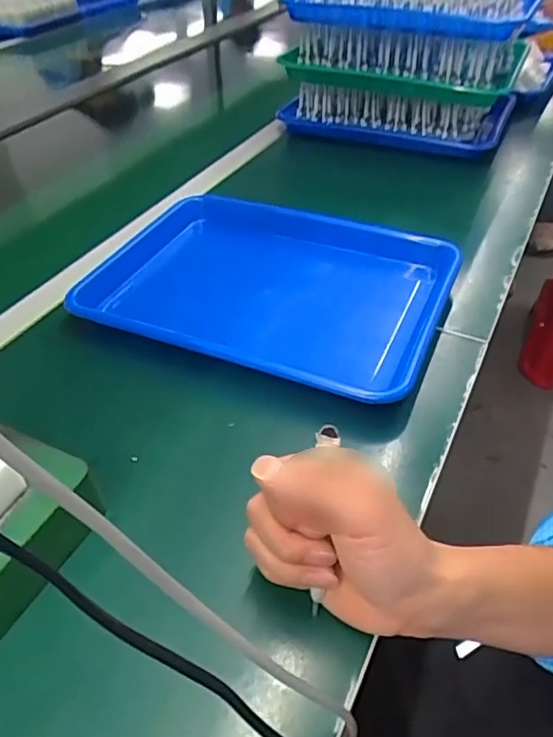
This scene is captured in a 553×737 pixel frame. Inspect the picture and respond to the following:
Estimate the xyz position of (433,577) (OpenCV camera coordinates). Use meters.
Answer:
(0.081, 0.108, 0.293)

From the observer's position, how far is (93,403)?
498mm

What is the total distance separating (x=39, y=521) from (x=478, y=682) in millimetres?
335

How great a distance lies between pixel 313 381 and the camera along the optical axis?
0.449 metres

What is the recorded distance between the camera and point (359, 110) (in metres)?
0.939

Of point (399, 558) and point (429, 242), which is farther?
point (429, 242)

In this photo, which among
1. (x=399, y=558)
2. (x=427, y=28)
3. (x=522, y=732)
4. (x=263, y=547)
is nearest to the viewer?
(x=399, y=558)

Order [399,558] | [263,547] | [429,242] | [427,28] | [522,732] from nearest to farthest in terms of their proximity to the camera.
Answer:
1. [399,558]
2. [263,547]
3. [522,732]
4. [429,242]
5. [427,28]

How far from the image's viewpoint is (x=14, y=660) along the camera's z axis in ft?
1.010

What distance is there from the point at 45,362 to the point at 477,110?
0.711 metres

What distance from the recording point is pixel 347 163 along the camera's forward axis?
36.24 inches

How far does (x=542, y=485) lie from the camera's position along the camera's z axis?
1.343 m

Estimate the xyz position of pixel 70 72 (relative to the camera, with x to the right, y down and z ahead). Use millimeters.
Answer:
(-709, -1016, 1961)

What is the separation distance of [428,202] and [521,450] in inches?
27.50

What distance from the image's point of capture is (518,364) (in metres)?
1.568

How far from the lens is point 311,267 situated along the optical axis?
2.095 ft

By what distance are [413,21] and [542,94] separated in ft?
1.035

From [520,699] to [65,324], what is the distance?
18.84 inches

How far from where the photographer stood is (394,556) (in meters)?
0.282

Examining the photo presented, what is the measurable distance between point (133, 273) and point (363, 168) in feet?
1.623

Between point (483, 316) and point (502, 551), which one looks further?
point (483, 316)

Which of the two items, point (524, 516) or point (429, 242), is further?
point (524, 516)

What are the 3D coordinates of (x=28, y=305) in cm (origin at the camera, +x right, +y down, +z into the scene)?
(-25.9, -6.6, 59.7)
